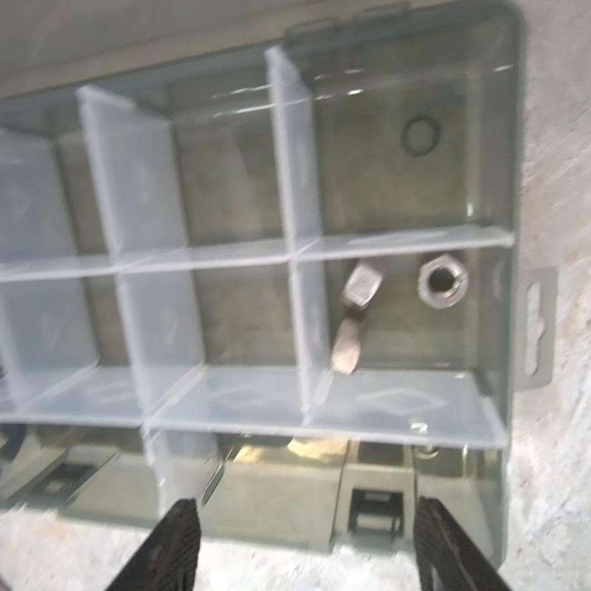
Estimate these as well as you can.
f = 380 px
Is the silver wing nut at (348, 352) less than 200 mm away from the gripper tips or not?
yes
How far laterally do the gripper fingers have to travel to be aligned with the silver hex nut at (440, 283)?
right 64 mm
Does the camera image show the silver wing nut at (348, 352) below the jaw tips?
no
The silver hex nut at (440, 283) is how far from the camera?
176 mm
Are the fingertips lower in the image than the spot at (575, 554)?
no
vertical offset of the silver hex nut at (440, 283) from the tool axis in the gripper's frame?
up 15 mm
